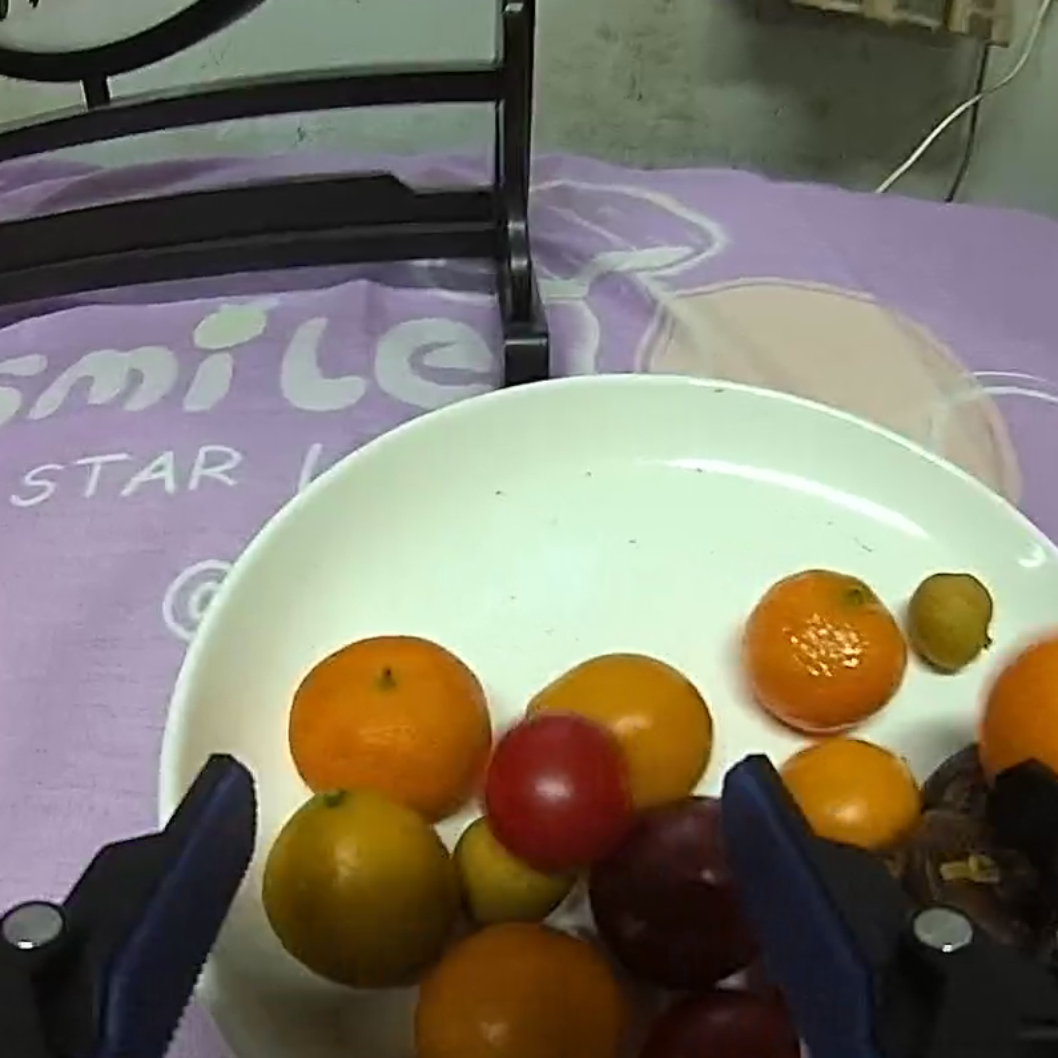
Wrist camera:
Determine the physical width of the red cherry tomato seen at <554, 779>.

2.7 centimeters

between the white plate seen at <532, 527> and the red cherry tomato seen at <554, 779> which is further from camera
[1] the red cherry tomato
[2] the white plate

2

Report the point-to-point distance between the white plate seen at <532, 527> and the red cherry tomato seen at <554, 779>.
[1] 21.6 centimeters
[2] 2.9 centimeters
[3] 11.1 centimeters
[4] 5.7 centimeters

3

